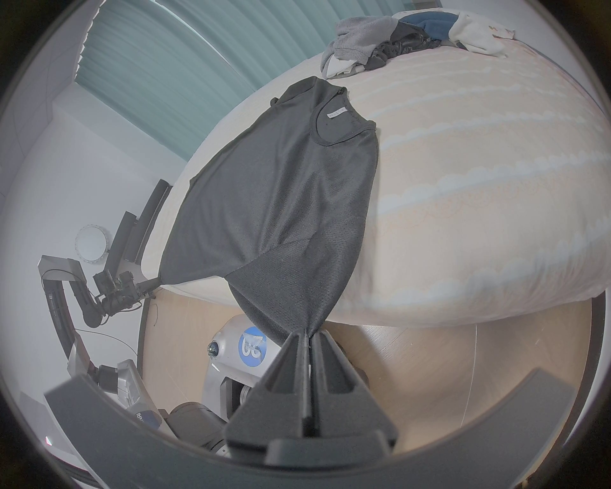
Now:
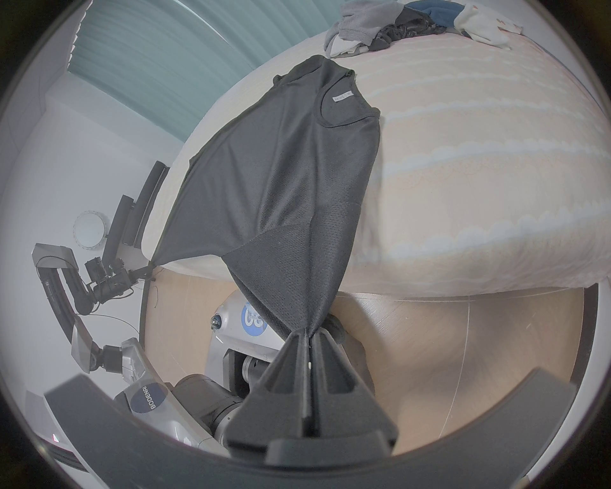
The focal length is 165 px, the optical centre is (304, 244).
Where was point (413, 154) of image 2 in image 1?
[417, 184]
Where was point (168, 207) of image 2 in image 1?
[167, 229]
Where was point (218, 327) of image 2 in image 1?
[215, 354]
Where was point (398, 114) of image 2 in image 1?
[398, 138]
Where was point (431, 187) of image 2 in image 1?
[439, 225]
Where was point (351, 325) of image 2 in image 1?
[354, 352]
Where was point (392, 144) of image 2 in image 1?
[393, 173]
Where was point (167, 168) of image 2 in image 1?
[170, 187]
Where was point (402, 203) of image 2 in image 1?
[406, 243]
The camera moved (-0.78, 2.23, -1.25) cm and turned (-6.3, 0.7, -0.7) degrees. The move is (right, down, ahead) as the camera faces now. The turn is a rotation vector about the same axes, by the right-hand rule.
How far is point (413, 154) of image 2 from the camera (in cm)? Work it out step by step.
Match in image 1: (417, 184)
Lens distortion: too large to triangulate
Depth ≈ 12.4 cm
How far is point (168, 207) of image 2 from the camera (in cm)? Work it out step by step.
Match in image 1: (167, 229)
Lens distortion: too large to triangulate
Depth ≈ 51.1 cm
